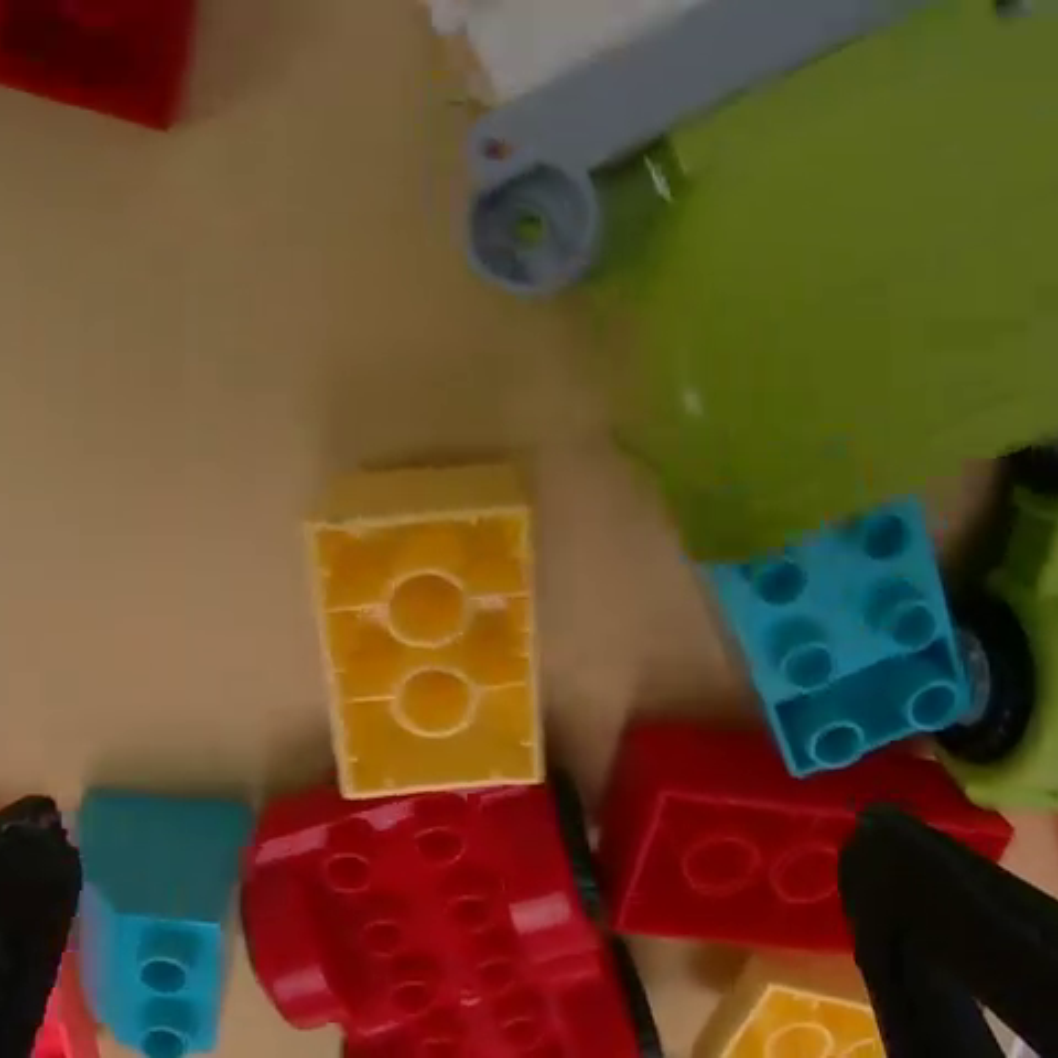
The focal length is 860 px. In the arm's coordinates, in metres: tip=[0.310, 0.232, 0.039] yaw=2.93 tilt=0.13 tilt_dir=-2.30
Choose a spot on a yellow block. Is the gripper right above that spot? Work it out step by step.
Yellow block: pixel (428, 631)
Going straight down, the gripper lands at: (437, 670)
Offset right in the picture: about -0.001 m
Offset up in the picture: about 0.006 m
Picture right, in the arm's axes = (cos(yaw), sin(yaw)) = (cos(2.93), sin(2.93)) = (-0.978, 0.210)
Picture up, in the arm's axes = (-sin(yaw), cos(yaw)) = (-0.210, -0.978)
Move = offset right * picture right + offset up * picture up = -0.001 * (-0.978, 0.210) + 0.006 * (-0.210, -0.978) = (0.000, -0.006) m
New position = tip + move = (0.310, 0.232) + (0.000, -0.006) = (0.310, 0.226) m
Distance to move = sqrt(0.000^2 + (-0.006)^2) = 0.006 m
Lined up (within 0.02 m)? 0.006 < 0.02, so yes
